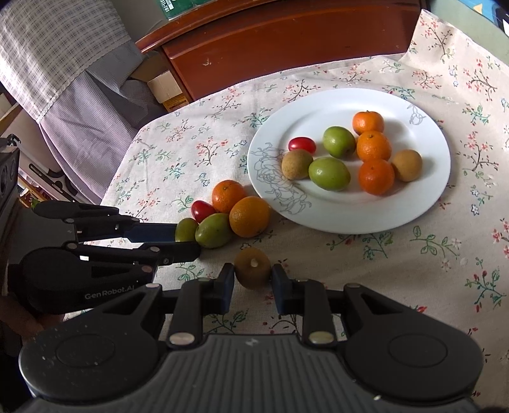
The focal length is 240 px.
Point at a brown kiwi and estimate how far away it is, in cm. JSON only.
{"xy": [251, 264], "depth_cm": 14.3}
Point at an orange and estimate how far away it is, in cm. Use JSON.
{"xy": [250, 215], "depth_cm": 18.5}
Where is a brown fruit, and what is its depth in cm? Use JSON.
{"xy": [407, 162], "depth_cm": 15.5}
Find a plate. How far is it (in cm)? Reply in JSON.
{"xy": [349, 211], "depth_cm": 17.2}
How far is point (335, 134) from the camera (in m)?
0.194
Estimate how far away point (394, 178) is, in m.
0.158
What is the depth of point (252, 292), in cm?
17.3
